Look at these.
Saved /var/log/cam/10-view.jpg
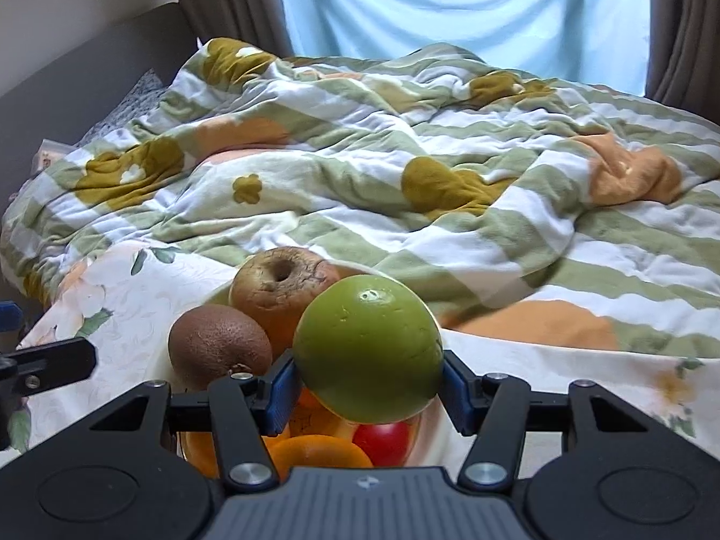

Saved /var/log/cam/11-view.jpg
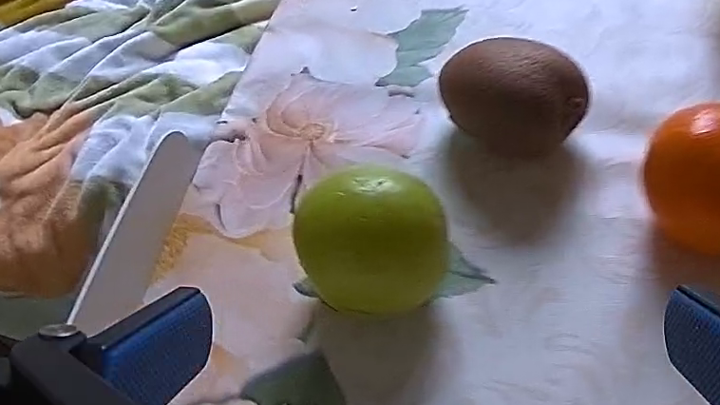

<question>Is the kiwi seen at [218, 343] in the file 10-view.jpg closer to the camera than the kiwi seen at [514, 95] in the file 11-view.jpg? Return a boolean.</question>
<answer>True</answer>
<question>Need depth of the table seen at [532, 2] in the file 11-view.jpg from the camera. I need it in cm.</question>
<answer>Around 36.9 centimeters</answer>
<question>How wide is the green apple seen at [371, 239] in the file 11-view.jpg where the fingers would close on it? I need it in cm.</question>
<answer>Around 4.9 centimeters</answer>
